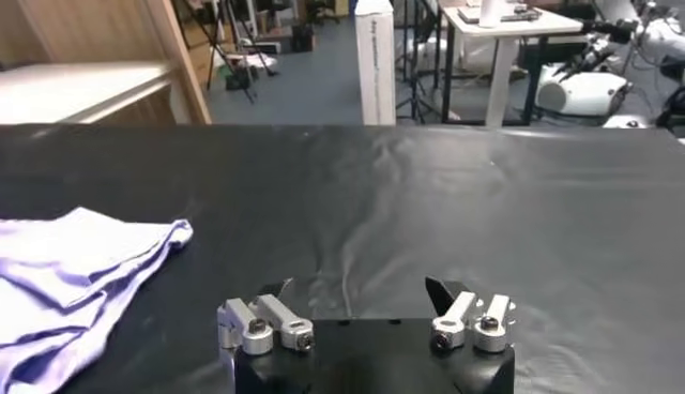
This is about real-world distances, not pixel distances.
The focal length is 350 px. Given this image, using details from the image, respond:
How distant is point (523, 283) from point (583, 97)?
101.14 inches

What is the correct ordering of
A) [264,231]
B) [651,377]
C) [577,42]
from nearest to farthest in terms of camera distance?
[651,377] → [264,231] → [577,42]

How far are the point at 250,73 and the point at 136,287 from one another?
4135mm

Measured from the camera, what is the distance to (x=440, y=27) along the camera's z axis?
2.975 m

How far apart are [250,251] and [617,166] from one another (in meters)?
0.443

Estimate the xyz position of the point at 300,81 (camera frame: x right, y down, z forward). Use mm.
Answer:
(-465, -1263, 3690)

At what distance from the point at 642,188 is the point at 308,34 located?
5088 millimetres

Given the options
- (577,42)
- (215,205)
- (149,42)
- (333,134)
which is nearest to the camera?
(215,205)

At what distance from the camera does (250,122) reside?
9.503ft

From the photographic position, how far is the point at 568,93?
2308 mm

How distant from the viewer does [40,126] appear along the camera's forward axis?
0.724 meters

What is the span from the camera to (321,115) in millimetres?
2884

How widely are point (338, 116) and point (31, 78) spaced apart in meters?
1.956

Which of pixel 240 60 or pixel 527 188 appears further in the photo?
pixel 240 60

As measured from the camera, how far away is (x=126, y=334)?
28.6 centimetres

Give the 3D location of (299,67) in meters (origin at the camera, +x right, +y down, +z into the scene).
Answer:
(-0.534, -1.578, 4.131)

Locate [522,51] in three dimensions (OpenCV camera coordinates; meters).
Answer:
(1.670, -1.408, 3.273)

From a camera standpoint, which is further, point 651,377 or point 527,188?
point 527,188

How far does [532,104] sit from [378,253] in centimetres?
215.2

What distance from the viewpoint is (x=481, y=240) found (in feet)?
1.120

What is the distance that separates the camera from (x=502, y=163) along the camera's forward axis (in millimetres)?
452

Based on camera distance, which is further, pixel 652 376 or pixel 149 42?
pixel 149 42

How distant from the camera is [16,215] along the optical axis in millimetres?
450
